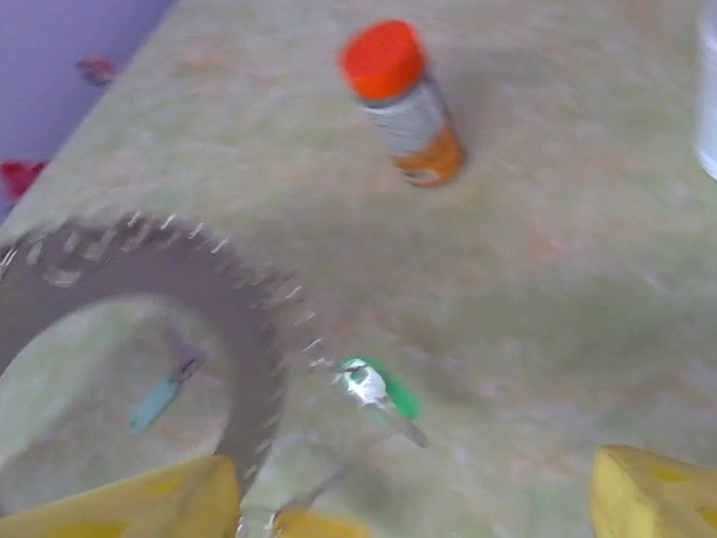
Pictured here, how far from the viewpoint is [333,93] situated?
515mm

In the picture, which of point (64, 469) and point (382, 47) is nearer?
point (382, 47)

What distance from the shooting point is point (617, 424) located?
0.912 ft

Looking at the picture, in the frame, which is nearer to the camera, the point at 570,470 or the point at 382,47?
the point at 570,470

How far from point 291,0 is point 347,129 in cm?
24.6

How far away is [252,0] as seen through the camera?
670 mm

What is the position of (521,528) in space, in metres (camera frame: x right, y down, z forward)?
(0.081, 0.129, 0.275)

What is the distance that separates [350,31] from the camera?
0.55m

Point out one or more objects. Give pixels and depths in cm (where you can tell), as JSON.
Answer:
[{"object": "green key", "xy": [382, 389]}, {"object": "yellow key", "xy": [315, 534]}, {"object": "teal key", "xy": [156, 402], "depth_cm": 41.8}, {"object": "dark fringed keyring", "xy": [125, 258]}]

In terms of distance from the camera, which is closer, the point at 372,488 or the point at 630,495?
the point at 630,495

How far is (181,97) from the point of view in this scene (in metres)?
0.62

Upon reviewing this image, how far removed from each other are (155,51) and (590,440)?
66.6 cm

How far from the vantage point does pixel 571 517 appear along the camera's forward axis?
10.55 inches

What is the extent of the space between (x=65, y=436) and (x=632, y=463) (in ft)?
1.50

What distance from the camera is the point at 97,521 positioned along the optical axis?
75 mm

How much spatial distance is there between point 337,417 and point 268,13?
486mm

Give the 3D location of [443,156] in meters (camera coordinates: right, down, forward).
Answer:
(0.059, -0.077, 0.384)

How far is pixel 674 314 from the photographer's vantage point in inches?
11.49
